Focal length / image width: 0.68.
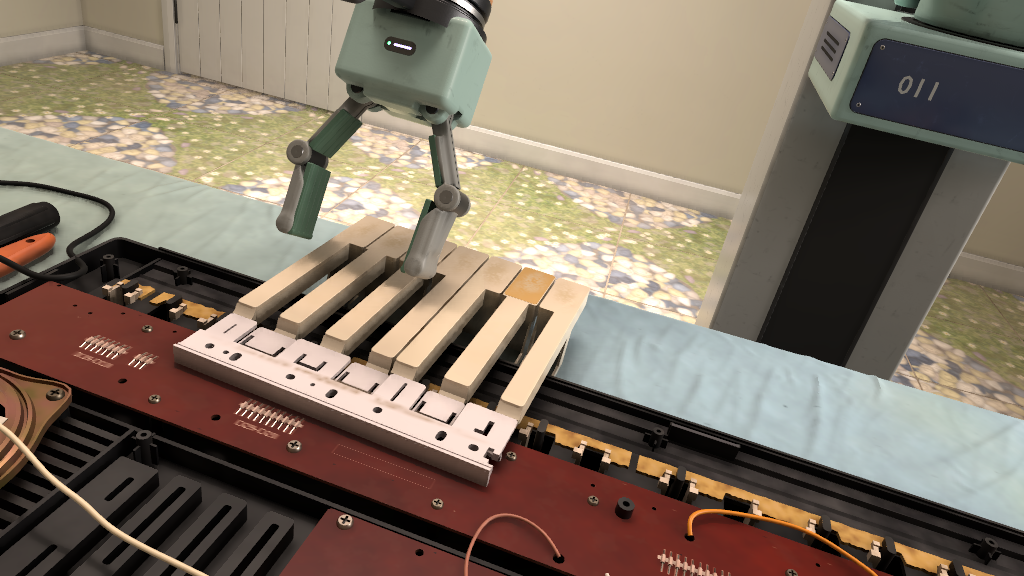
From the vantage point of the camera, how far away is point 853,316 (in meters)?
0.988

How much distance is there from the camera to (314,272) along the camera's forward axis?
423 millimetres

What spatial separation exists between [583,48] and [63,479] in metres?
2.468

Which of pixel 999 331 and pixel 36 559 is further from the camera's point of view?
pixel 999 331

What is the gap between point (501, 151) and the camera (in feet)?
9.082

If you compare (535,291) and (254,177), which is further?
(254,177)

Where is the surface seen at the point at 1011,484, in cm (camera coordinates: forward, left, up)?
(41.7, -29.4, -11.6)

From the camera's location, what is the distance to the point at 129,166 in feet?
1.903

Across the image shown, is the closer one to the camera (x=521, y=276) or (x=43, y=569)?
(x=43, y=569)

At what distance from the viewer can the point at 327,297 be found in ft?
1.296

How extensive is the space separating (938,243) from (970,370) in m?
1.303

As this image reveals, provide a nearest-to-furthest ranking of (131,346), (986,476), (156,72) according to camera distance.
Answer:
1. (131,346)
2. (986,476)
3. (156,72)

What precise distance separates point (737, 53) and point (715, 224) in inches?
23.33

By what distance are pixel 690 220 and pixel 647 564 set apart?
2384 millimetres

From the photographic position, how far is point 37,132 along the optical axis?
2235mm

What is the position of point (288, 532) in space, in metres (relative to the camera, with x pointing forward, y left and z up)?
(0.287, 0.091, -0.099)

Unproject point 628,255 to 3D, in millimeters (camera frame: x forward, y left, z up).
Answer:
(2220, -365, 102)

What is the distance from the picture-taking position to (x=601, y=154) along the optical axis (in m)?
2.685

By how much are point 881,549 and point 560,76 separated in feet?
7.998

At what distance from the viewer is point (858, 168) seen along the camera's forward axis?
90.2 cm

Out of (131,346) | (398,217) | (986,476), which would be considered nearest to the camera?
(131,346)

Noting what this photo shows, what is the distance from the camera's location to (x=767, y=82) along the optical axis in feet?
7.956

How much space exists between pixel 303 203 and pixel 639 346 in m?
0.234
